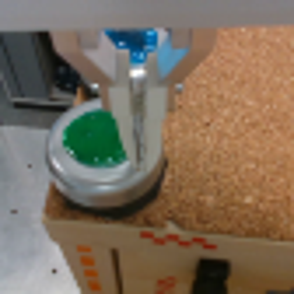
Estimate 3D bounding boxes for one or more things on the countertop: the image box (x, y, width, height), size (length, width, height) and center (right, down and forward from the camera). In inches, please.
silver round tin: [46, 102, 118, 108]; [2.6, 2.0, 1.5]; [-1.1, 0.5, 8.7] in

